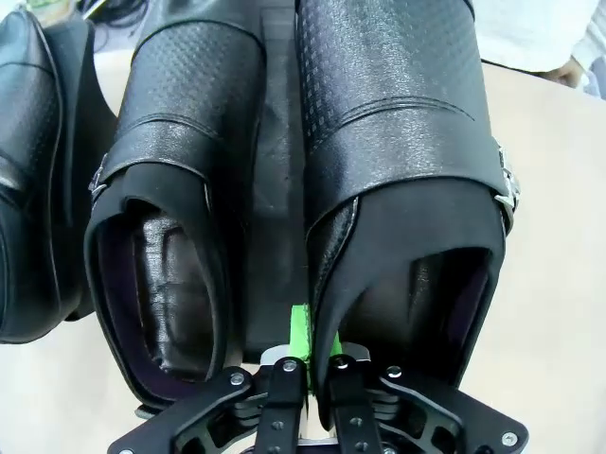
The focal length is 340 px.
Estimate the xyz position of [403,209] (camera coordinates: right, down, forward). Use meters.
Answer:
(0.027, -0.006, 0.089)

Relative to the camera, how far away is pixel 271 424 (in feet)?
0.262

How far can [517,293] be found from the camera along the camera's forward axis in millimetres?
281

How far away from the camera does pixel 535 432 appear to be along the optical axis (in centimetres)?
26.3

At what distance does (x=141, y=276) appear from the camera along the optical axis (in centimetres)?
18.3

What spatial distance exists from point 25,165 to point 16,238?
0.050 meters

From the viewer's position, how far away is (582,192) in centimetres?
28.8

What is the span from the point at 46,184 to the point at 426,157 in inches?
9.29

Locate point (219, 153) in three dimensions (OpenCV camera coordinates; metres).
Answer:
(-0.035, -0.033, 0.140)

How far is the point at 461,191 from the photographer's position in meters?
0.089

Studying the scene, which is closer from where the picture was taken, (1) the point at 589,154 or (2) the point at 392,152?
(2) the point at 392,152

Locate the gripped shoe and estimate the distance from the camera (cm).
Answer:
(407, 161), 9.1 cm

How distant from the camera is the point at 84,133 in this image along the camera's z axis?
8.84 inches

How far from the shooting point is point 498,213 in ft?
0.308

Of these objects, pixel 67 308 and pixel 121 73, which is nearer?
pixel 67 308

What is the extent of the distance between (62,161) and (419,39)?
244mm

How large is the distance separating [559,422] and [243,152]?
421mm

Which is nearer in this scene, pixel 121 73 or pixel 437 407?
pixel 437 407
